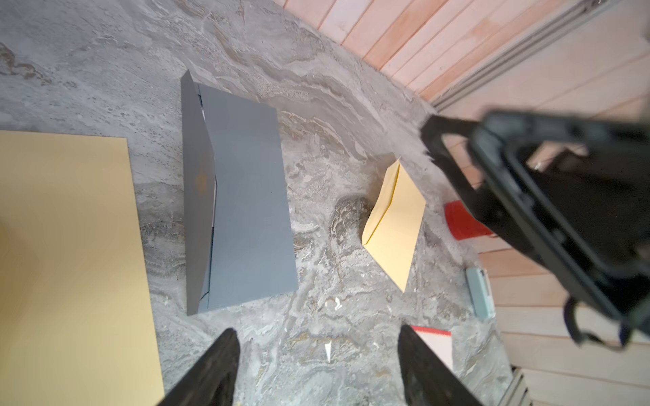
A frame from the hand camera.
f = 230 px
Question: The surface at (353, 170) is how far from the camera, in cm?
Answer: The camera is separated from the surface at (353, 170) by 37.2 centimetres.

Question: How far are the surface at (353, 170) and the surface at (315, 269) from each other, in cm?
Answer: The distance separating the surface at (353, 170) and the surface at (315, 269) is roughly 16.9 centimetres.

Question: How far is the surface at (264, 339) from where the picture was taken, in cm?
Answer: The camera sees the surface at (264, 339) at a depth of 22.0 centimetres.

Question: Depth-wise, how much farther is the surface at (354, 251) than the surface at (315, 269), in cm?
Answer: The depth of the surface at (354, 251) minus the depth of the surface at (315, 269) comes out to 4.9 centimetres.

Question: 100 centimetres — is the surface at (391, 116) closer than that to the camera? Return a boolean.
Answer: true

